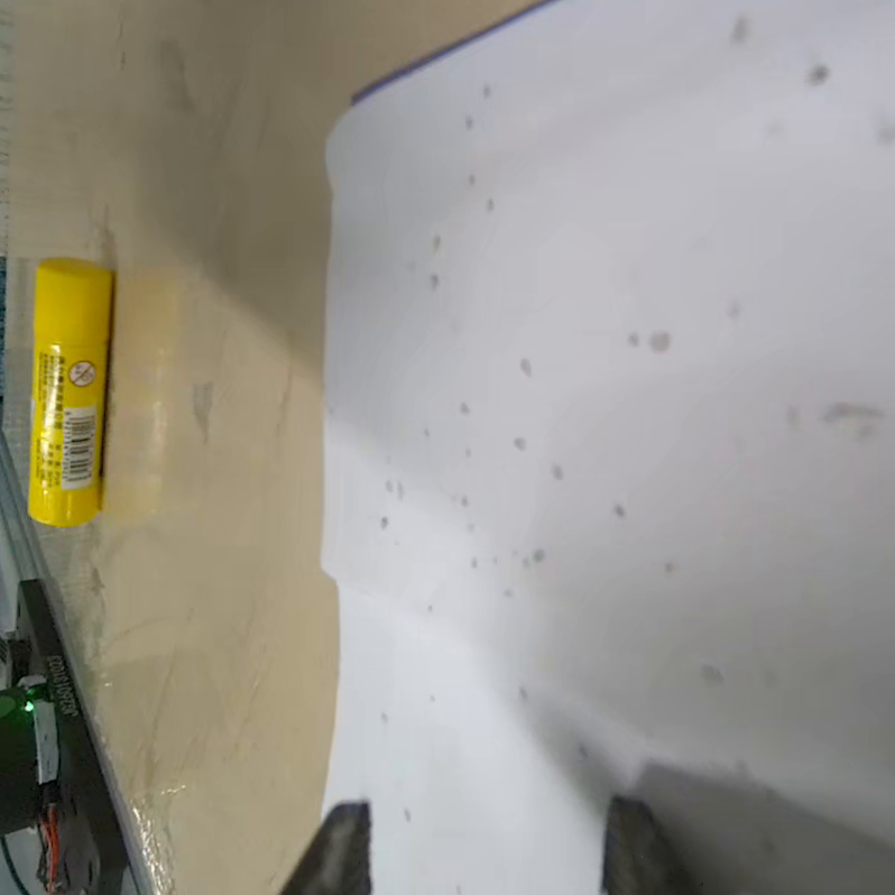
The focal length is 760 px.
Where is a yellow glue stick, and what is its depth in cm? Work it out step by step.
Location: (71, 319)
Endpoints: (60, 525), (75, 260)
Size in the image = sqrt((75 - 60)^2 + (525 - 260)^2) = 265 px
Actual size ≈ 10.1 cm
Depth = focal length * actual size / size in the image = 760 * 10.1 / 265 = 29.0 cm
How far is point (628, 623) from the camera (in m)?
0.10
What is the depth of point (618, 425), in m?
0.10
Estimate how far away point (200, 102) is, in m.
0.21
